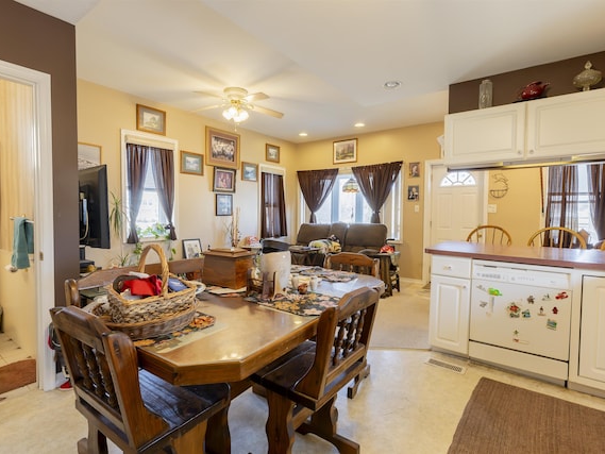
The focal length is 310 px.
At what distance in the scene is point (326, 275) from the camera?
2.02 m

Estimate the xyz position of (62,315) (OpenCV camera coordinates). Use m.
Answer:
(-0.78, 0.29, 0.98)

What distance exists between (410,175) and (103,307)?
5.13m

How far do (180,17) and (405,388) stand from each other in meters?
3.21

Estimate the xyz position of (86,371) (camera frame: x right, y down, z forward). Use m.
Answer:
(-0.75, 0.50, 1.05)

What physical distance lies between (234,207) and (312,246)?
4.97ft

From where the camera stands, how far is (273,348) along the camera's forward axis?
3.33 feet

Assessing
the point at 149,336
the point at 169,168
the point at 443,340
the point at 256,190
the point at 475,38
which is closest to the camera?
the point at 149,336

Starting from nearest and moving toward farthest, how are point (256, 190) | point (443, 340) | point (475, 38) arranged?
point (475, 38), point (443, 340), point (256, 190)

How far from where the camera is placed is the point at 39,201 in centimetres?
204

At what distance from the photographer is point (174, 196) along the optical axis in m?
4.40

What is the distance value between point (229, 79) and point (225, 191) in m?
2.13

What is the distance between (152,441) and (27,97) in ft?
9.31

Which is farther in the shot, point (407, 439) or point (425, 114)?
point (425, 114)

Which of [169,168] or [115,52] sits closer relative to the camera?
[115,52]

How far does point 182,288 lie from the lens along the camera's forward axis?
1.27 meters

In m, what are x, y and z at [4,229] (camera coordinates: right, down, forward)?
(-2.90, 0.02, 2.95)

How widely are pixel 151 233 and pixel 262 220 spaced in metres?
2.19

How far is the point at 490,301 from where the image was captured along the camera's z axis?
8.07 ft

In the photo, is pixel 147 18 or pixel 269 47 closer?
pixel 147 18

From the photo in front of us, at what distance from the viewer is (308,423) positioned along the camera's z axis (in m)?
1.69

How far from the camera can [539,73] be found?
8.97ft

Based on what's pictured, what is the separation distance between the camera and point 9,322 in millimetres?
2982
